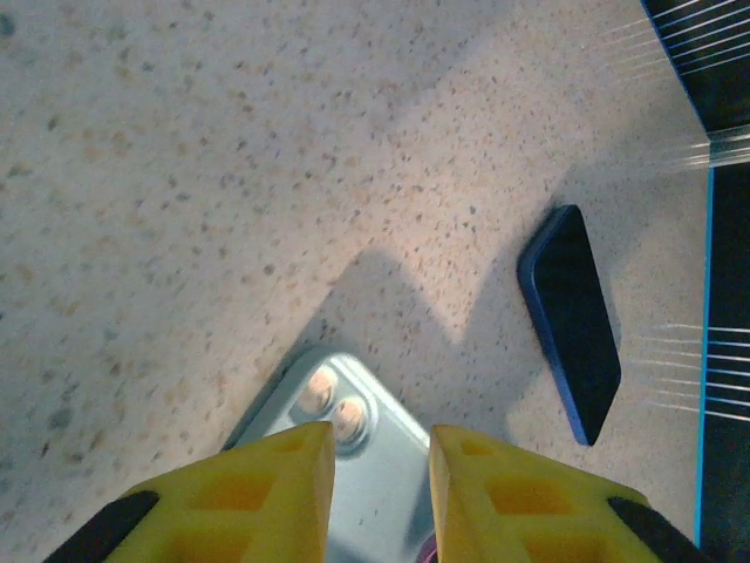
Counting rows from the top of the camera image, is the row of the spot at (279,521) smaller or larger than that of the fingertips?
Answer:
Larger.
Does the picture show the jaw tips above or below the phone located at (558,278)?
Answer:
Below.
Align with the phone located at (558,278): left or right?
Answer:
Right.
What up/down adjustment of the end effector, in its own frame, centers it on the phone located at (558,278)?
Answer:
0.040 m down.
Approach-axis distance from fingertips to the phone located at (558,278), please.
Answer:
Approximately 0.158 m.
